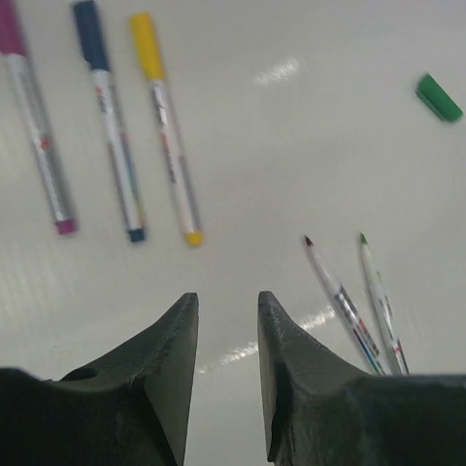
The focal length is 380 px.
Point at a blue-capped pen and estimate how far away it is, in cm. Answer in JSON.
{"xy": [95, 43], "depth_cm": 21.1}
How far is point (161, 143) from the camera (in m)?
0.229
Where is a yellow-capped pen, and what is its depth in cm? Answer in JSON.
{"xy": [141, 23], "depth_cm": 21.8}
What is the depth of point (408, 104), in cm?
28.0
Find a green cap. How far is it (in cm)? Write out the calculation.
Pixel: (430, 92)
Endpoints: (419, 81), (458, 120)
Apparent size = √((458 - 419)² + (120 - 81)²) = 55 px
Actual size ≈ 4.2 cm
Distance from the camera = focal length × actual size / apparent size = 380 × 4.2 / 55 = 29.0 cm
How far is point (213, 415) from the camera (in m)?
0.237
